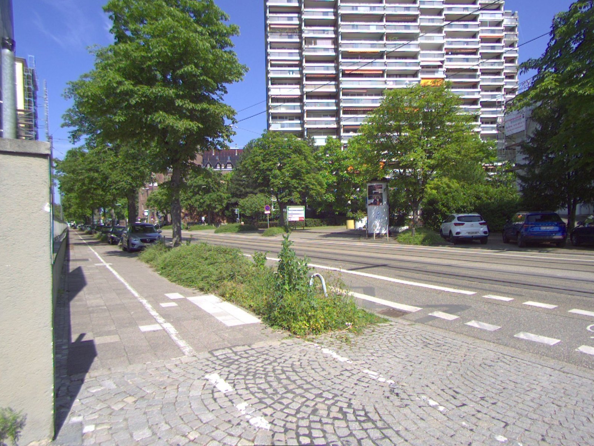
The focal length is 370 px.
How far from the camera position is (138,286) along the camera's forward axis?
8.26m

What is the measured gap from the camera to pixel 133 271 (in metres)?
10.6

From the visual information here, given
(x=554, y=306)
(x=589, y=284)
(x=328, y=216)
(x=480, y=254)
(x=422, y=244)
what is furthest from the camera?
(x=328, y=216)

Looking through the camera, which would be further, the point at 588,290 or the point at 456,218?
the point at 456,218

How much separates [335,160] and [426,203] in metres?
20.2

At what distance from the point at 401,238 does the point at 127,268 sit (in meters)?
15.9

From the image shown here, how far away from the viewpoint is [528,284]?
7.97m

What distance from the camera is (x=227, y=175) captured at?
66.0m

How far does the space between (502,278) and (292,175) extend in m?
31.3

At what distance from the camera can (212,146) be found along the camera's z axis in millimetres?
13655

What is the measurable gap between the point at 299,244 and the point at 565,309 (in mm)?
14342

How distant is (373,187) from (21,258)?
25751mm

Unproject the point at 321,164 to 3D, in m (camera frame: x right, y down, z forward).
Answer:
(3.22, -7.54, 49.46)

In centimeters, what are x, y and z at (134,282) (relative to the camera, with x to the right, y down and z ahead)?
(-396, 139, 878)

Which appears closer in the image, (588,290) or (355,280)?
(588,290)

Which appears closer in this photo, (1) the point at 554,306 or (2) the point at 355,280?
(1) the point at 554,306

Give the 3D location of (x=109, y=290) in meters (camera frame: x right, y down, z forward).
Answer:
(-4.06, 1.39, 7.76)

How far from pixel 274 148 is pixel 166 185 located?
25.2 m

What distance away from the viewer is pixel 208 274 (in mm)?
8537

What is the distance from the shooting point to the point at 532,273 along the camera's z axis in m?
9.02

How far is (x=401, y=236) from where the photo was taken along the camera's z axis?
22301 mm

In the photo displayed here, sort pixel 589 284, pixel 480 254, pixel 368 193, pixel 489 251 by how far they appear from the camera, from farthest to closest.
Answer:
pixel 368 193 > pixel 489 251 > pixel 480 254 > pixel 589 284

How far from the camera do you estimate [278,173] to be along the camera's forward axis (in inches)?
1457
